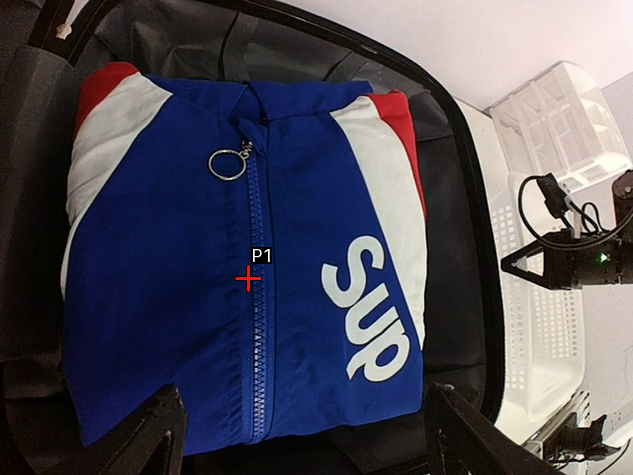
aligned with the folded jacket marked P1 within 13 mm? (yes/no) no
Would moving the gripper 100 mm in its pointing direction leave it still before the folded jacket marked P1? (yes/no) no
